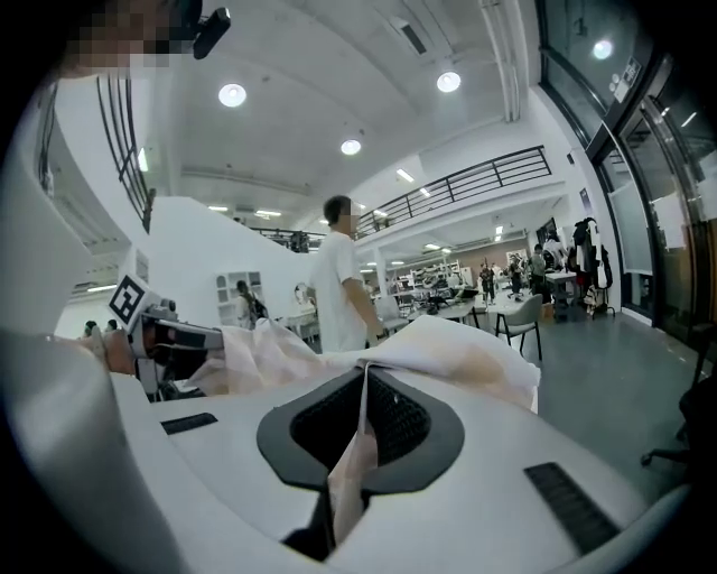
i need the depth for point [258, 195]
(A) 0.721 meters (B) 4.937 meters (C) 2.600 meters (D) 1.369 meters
B
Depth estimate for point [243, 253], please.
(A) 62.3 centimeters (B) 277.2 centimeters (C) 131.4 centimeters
B
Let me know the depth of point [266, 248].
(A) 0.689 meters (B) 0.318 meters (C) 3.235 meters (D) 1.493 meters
C
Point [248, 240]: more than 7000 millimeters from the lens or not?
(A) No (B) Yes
A
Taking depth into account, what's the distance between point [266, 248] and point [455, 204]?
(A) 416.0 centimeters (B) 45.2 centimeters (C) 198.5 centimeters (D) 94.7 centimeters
A
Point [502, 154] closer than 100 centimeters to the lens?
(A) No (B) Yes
A
